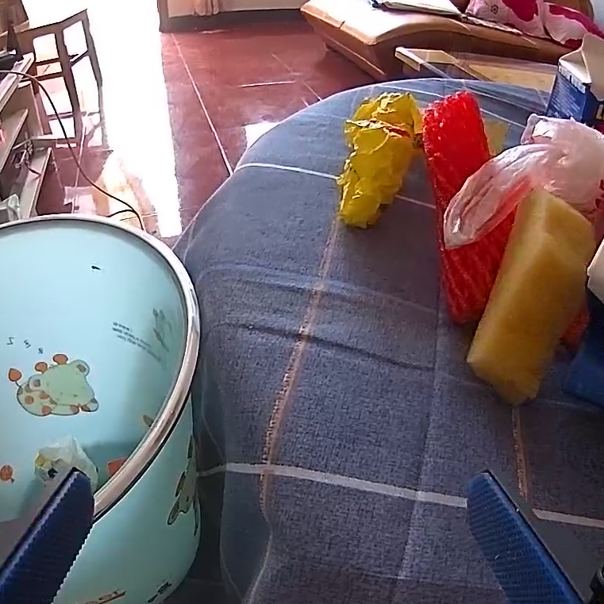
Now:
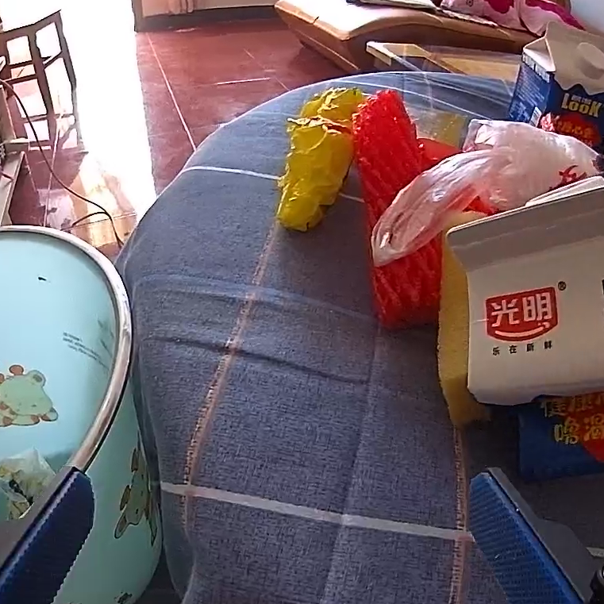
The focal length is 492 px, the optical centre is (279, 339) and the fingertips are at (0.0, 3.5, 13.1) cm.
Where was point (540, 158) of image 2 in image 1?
[592, 153]
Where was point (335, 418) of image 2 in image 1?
[406, 402]
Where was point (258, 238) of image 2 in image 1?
[321, 233]
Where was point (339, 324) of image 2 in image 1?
[403, 315]
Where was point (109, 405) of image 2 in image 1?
[181, 389]
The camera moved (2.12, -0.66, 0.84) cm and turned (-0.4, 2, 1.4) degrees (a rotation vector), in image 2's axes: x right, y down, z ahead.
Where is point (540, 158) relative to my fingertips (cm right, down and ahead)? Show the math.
In image 1: (592, 153)
Lens distortion: too large to triangulate
Depth by eye ~ 17.8 cm
Right of the camera ~ 11.1 cm
Down from the camera ~ -7.7 cm
From the fingertips = (right, down, depth) - fingertips = (11.1, -7.7, 17.8) - (0.0, 3.5, 13.1) = (11.1, -11.2, 4.7) cm
Between the fingers? no
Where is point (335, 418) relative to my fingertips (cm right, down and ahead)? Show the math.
In image 1: (406, 402)
Lens distortion: small
Without the rotation = (406, 402) rotated by (0.4, -2, -1.4) degrees = (389, 395)
Parallax in x = 389 - 335 = 54 px
Pixels from centre = 389 - 279 = 110 px
Depth = (focal length * move right - pixels from centre * move ahead) / parallax = (492 * 2.12 - 110 * 0.84) / 54 = (1043.04 - 92.4) / 54 = 950.64 / 54 = 17.6 cm
Right of the camera = (x - centre x) * depth / focal length = (335 - 279) * 17.6 / 492 = 2.0 cm
Down from the camera = (y - centre y) * depth / focal length = (418 - 339) * 17.6 / 492 = 2.8 cm
From the fingertips = (right, down, depth) - fingertips = (2.0, 2.8, 17.6) - (0.0, 3.5, 13.1) = (2.0, -0.7, 4.5) cm
Between the fingers? no
